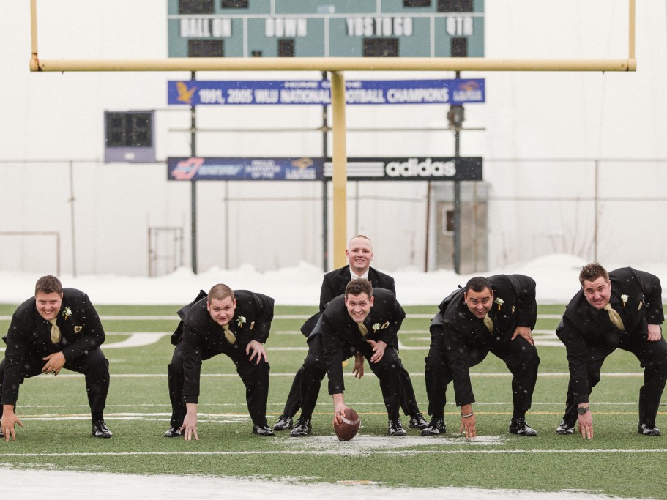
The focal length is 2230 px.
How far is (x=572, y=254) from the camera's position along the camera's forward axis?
179 feet

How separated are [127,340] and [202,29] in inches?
598

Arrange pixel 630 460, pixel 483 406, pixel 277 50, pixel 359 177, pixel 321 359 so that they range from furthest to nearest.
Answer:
pixel 359 177 → pixel 277 50 → pixel 483 406 → pixel 321 359 → pixel 630 460

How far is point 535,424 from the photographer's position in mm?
14157

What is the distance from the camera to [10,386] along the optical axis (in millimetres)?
12604

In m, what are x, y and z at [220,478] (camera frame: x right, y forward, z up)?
(-0.53, 10.46, -1.07)

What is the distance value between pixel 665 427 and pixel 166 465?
3.77 m

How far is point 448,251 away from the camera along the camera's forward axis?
5352cm

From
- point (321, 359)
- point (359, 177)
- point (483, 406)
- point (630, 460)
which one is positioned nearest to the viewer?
point (630, 460)

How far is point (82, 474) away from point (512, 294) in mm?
3555

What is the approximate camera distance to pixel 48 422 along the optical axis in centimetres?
1450

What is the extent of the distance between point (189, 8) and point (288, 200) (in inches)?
464

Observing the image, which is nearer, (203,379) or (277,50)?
(203,379)

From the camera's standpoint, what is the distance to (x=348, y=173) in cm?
4962

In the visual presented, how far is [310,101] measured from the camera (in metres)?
48.5

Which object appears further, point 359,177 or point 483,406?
point 359,177

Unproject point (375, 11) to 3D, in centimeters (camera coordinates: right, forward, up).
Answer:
(64, 3340, 358)

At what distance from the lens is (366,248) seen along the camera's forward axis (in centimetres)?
1437

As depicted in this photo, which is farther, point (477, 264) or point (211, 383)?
point (477, 264)

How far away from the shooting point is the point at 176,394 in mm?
13396

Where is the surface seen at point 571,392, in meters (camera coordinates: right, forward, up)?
(1.42, 13.34, -0.85)

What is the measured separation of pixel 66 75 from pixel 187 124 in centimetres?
630

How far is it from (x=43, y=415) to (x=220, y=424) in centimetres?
169
